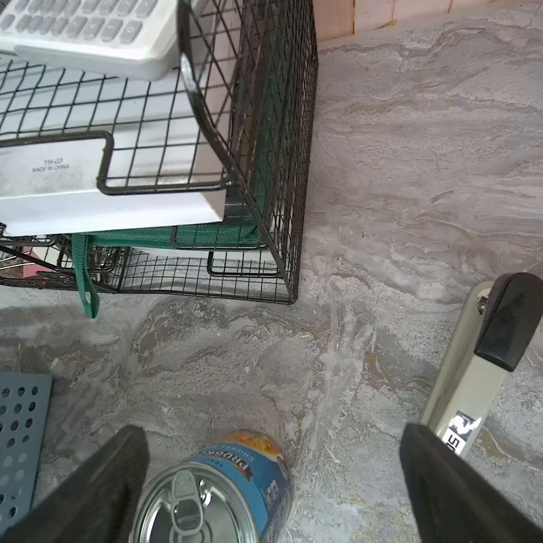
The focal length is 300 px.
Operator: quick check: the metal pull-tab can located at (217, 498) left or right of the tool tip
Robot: left
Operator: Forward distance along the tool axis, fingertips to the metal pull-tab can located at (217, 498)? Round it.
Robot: around 4 centimeters
